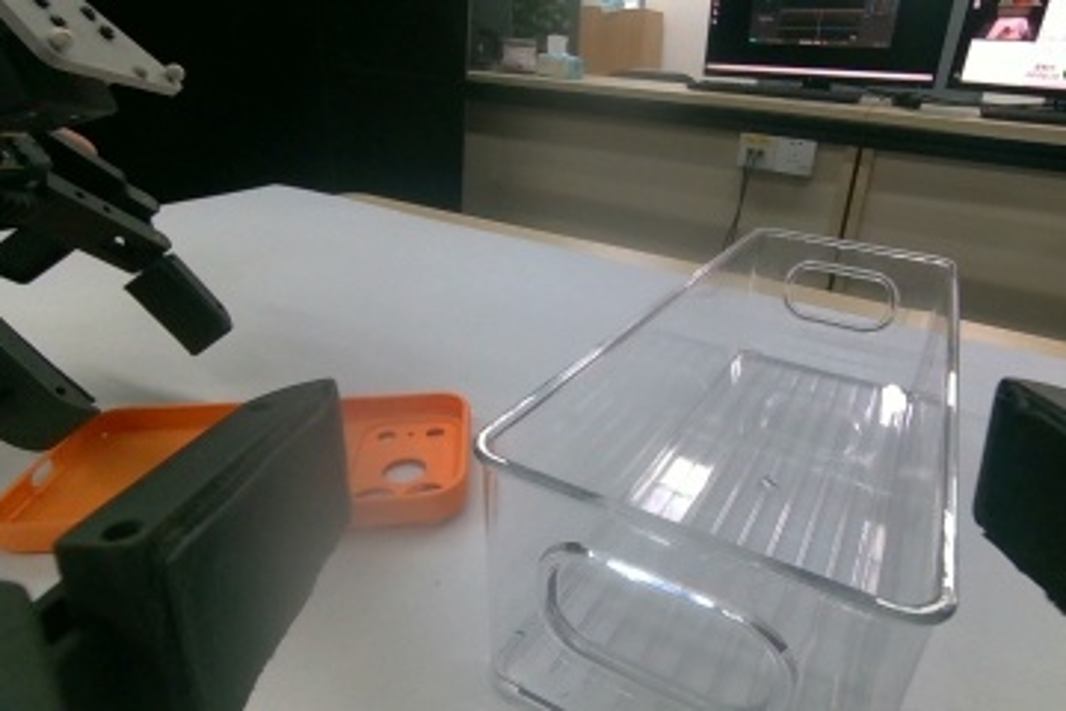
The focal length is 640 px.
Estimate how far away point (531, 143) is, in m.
1.671
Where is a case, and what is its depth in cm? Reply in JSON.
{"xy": [407, 445], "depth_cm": 26.7}
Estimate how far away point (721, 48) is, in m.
1.785
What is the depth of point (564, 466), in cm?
19.1
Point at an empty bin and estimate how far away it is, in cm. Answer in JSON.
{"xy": [747, 445], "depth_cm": 28.4}
